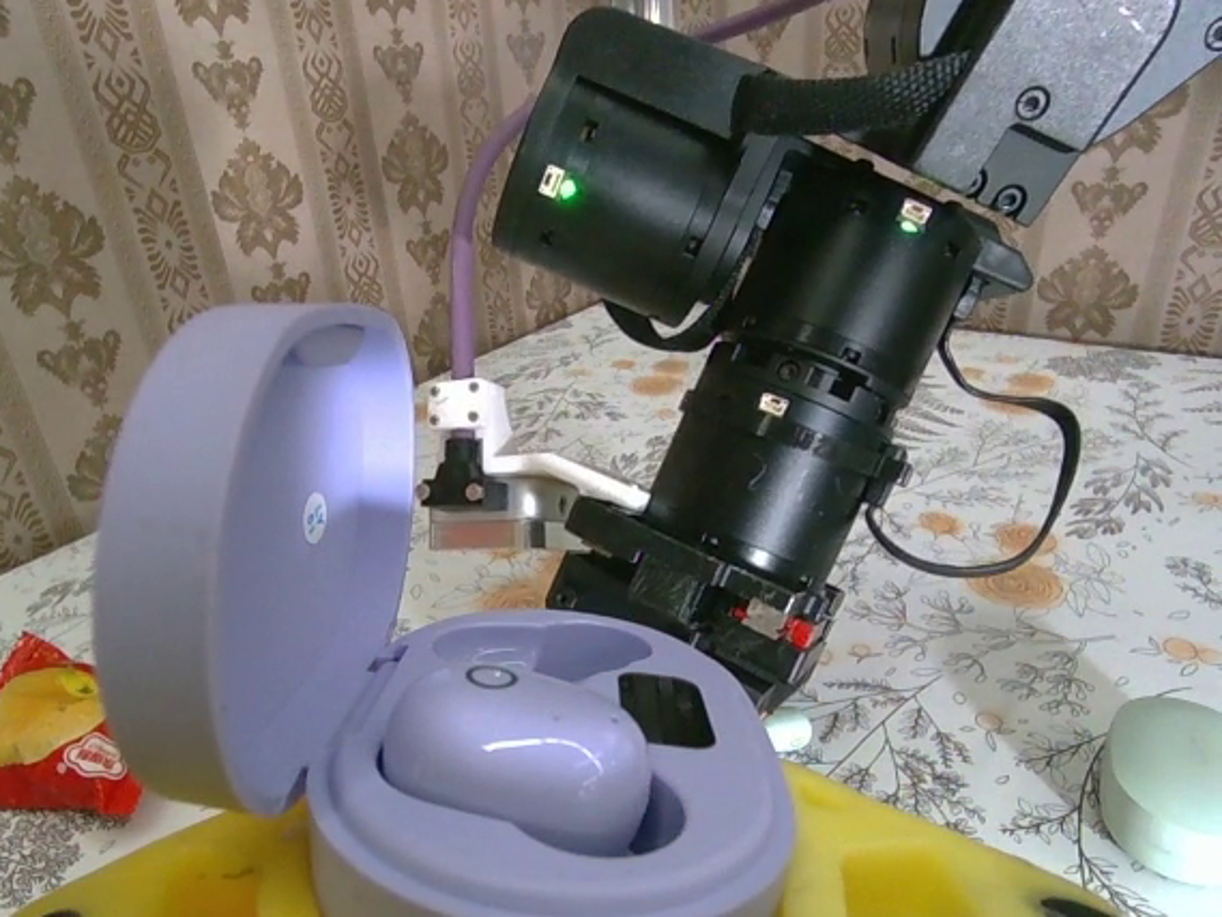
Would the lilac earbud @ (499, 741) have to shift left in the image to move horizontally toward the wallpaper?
Yes

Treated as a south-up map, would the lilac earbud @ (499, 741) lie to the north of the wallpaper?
Yes

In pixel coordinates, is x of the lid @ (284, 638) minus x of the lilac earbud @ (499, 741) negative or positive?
Negative

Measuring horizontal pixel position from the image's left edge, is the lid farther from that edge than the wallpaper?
Yes

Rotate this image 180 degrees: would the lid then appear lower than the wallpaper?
No

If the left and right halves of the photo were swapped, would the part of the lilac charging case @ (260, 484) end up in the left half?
No

